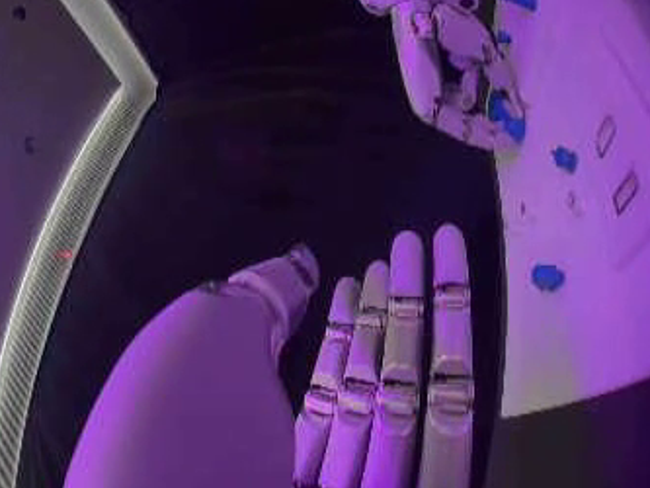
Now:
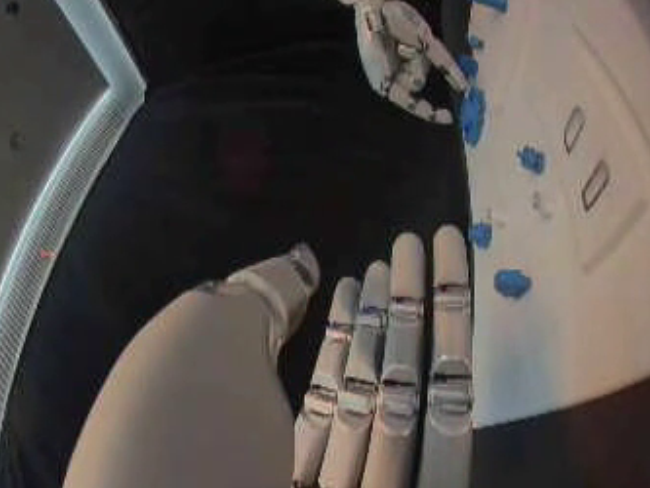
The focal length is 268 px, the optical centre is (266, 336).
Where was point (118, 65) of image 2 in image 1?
[128, 64]
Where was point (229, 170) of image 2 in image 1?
[247, 166]
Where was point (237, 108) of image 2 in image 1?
[252, 103]
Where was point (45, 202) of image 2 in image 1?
[61, 203]
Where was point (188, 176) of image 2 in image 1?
[205, 173]
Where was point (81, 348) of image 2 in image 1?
[101, 348]
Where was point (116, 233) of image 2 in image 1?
[134, 232]
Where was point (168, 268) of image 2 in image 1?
[189, 265]
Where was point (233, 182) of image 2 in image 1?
[252, 178]
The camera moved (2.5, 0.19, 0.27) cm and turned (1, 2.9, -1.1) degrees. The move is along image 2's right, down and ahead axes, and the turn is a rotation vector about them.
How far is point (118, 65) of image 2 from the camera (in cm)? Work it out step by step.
Same point in image 1: (128, 64)
Lens distortion: too large to triangulate
Depth ~ 97.2 cm
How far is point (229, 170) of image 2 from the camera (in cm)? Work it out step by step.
Same point in image 1: (247, 166)
Lens distortion: too large to triangulate
Depth ~ 74.6 cm
